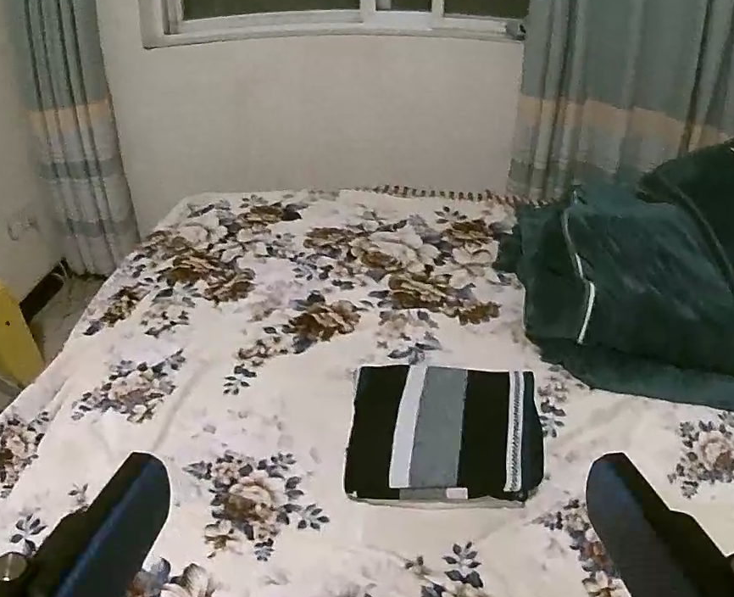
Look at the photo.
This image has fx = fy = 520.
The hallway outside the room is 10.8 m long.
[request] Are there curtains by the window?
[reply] Yes, there are curtains on both sides of the window.
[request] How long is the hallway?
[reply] 10.8 m long
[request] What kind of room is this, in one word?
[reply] Bedroom
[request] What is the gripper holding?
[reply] The gripper isn't holding anything.
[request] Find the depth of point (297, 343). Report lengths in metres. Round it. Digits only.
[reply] 1.0
